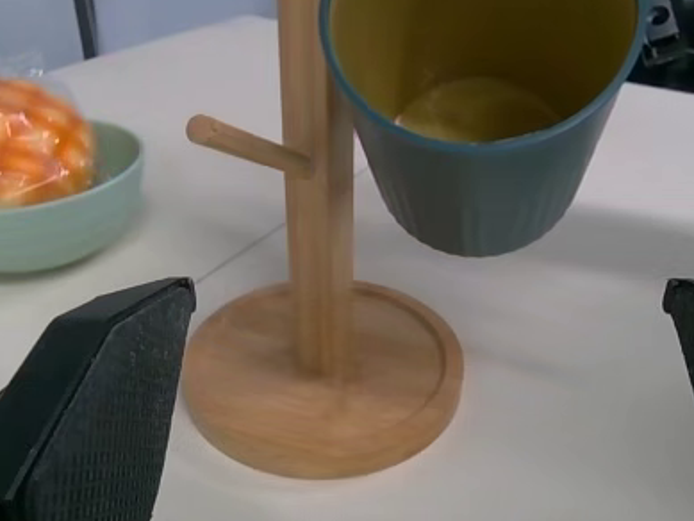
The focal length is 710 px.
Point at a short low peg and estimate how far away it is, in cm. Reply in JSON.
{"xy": [236, 141], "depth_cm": 24.6}
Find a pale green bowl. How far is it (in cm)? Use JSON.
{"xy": [20, 207], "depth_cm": 36.3}
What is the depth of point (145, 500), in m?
0.08
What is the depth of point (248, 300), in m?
0.34
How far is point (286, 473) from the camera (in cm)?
28.2
